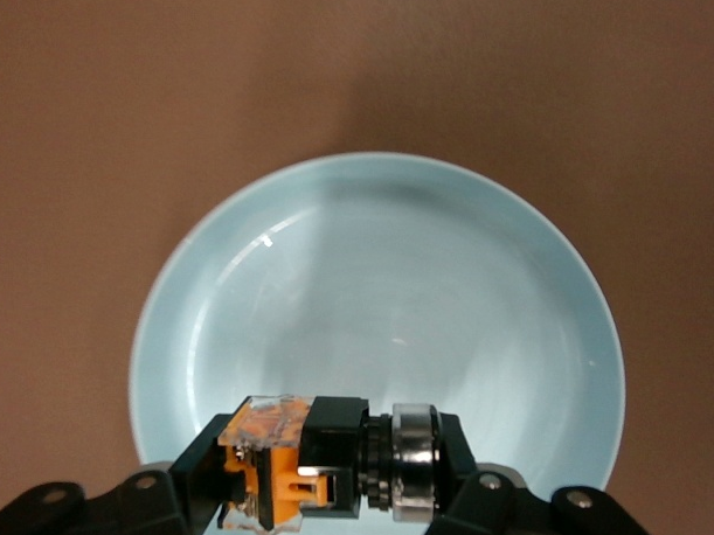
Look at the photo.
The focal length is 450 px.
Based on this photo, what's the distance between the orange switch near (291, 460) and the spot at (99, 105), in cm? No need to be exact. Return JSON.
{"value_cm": 16}
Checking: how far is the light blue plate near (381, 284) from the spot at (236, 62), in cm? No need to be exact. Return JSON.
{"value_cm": 10}
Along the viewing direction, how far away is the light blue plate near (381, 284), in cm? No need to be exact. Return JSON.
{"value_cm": 18}
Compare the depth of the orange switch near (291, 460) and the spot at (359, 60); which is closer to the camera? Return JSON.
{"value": "orange switch near (291, 460)"}
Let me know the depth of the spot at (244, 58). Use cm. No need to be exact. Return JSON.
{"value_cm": 18}
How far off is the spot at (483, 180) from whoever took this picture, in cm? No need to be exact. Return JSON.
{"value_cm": 16}
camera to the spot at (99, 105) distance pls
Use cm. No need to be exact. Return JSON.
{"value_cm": 18}
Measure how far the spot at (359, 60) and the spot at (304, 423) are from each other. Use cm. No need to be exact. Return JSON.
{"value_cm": 14}
